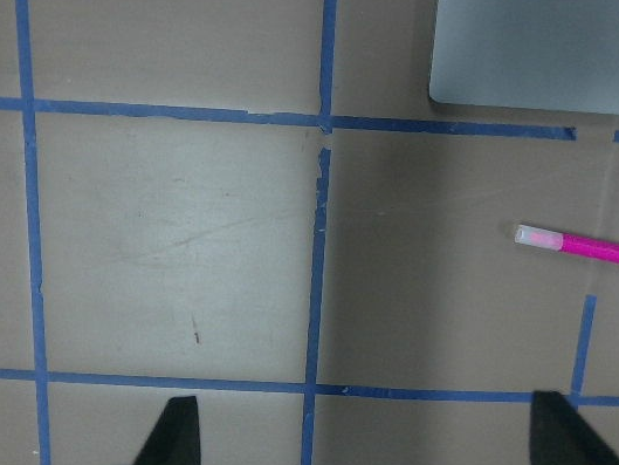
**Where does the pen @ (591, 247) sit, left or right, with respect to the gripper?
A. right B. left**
A

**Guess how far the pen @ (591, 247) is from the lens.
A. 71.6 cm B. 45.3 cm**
B

